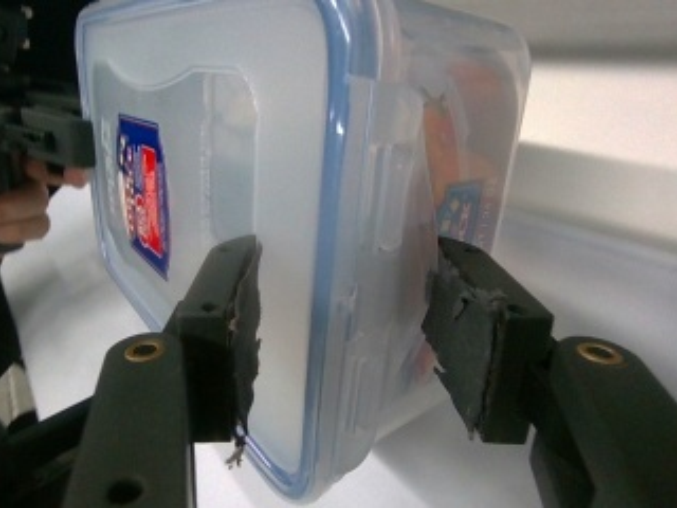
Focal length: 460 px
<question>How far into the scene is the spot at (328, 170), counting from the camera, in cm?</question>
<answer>8.4 cm.</answer>
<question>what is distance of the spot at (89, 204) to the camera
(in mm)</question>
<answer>445 mm.</answer>
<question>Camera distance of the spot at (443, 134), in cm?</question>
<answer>11.0 cm.</answer>
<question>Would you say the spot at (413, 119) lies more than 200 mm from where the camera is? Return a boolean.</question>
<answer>False</answer>
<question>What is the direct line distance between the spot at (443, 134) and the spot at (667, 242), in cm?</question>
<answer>10.2 cm.</answer>
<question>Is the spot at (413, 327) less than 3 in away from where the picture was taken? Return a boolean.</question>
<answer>False</answer>
